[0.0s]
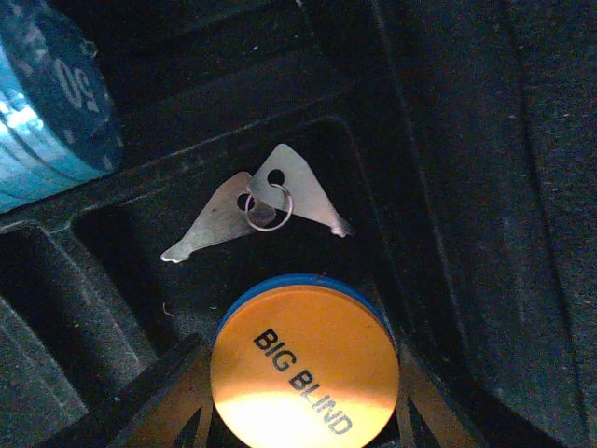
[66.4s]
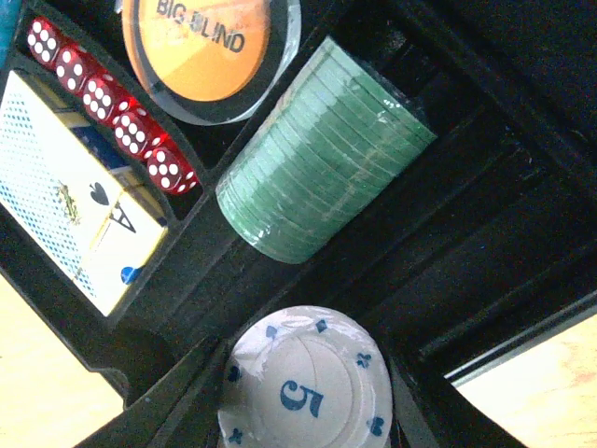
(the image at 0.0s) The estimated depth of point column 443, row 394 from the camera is 6.1 cm.
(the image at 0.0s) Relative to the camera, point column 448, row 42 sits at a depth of 6.8 cm.
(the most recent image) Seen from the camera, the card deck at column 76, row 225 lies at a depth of 15.7 cm.
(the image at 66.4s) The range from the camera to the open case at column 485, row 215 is 11.0 cm.
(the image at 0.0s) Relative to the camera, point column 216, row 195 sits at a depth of 10.2 cm.
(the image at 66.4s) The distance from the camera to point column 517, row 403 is 13.3 cm.
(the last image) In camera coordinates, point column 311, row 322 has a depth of 8.3 cm.
